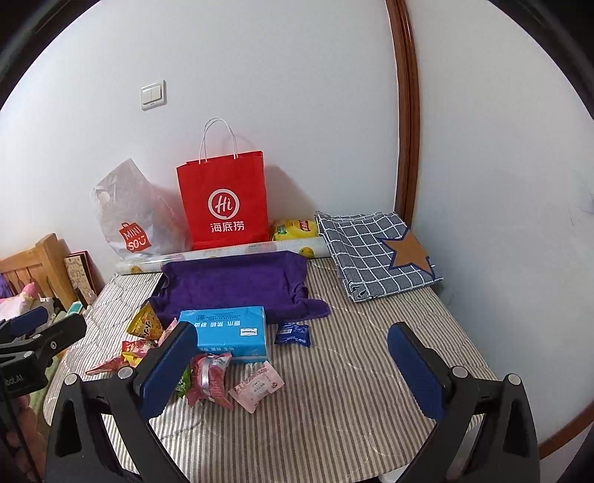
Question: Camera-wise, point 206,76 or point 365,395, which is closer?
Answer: Point 365,395

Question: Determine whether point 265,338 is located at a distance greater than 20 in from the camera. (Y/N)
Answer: N

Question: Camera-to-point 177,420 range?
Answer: 9.6 in

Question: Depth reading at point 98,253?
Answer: 27.5 in

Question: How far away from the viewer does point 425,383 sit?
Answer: 2.6 in

